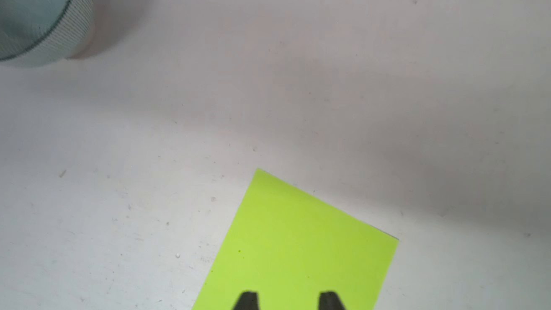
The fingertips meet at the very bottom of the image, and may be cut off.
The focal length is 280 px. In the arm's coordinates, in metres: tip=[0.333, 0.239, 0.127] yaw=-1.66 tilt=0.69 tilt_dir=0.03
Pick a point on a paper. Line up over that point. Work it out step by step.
Paper: pixel (297, 258)
Going straight down, the gripper lands at: (302, 255)
Gap right in the picture ≈ -0.004 m
Gap up in the picture ≈ -0.001 m
Picture right, in the arm's axes = (cos(yaw), sin(yaw)) = (cos(-1.66), sin(-1.66)) = (-0.089, -0.996)
Picture up, in the arm's axes = (-sin(yaw), cos(yaw)) = (0.996, -0.089)
Move = gap right * picture right + gap up * picture up = -0.004 * (-0.089, -0.996) + (-0.001) * (0.996, -0.089) = (-0.001, 0.004) m
New position = tip + move = (0.333, 0.239) + (-0.001, 0.004) = (0.332, 0.243) m
Distance to move = sqrt((-0.001)^2 + 0.004^2) = 0.004 m
Lined up already (within 0.02 m)? 0.004 < 0.02, so yes
